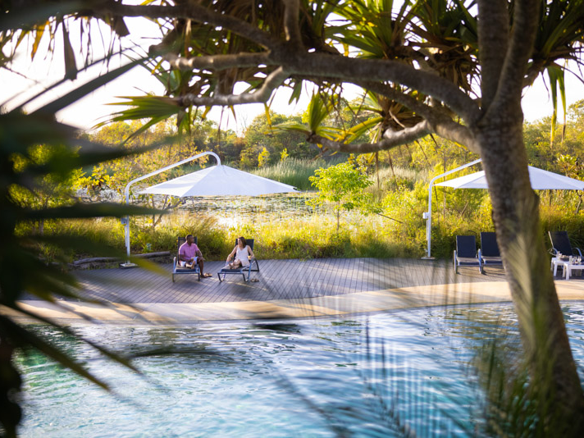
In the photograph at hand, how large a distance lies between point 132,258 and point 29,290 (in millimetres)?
150

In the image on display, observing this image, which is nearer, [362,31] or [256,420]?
[362,31]

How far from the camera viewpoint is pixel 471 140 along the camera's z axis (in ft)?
8.22

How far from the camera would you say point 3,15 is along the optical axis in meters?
0.54

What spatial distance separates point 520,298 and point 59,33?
8.57ft

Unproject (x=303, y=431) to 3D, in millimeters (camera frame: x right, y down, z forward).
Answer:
(97, 1723, 4086)

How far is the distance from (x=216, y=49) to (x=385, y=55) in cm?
120

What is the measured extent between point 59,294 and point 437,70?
3.34m

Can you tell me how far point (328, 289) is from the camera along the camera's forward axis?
9.69 metres

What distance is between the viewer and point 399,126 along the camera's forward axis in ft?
13.3

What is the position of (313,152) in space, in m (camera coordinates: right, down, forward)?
(2.07, -6.29, 47.87)

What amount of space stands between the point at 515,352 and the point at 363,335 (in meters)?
0.42

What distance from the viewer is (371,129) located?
445cm

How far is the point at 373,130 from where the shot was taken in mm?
4803

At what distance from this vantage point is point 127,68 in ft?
2.06

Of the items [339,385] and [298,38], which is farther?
[339,385]

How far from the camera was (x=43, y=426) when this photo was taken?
14.9ft

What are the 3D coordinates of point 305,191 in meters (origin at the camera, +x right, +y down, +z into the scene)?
(0.70, -1.41, 25.80)

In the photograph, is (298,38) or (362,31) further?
(362,31)

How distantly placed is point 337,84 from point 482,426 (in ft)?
10.2

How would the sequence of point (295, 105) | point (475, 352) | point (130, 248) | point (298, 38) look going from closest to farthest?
point (475, 352) < point (298, 38) < point (295, 105) < point (130, 248)

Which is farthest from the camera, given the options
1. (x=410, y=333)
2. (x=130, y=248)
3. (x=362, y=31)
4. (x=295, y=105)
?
(x=130, y=248)

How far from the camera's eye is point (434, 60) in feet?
11.3
